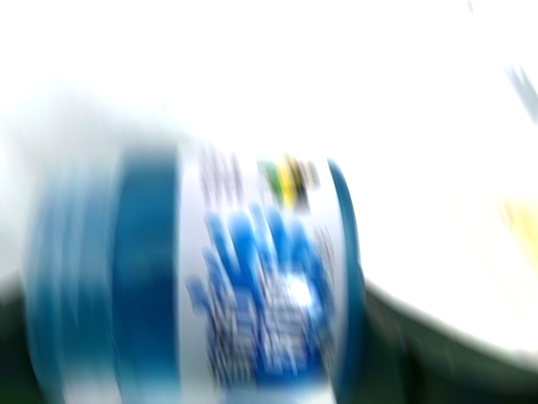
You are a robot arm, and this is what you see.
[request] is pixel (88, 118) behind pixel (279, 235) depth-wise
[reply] Yes
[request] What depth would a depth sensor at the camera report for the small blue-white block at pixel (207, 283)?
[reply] It's 3.6 inches away.
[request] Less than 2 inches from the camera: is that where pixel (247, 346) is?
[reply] No
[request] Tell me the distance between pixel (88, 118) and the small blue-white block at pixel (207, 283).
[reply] Around 3.2 inches.
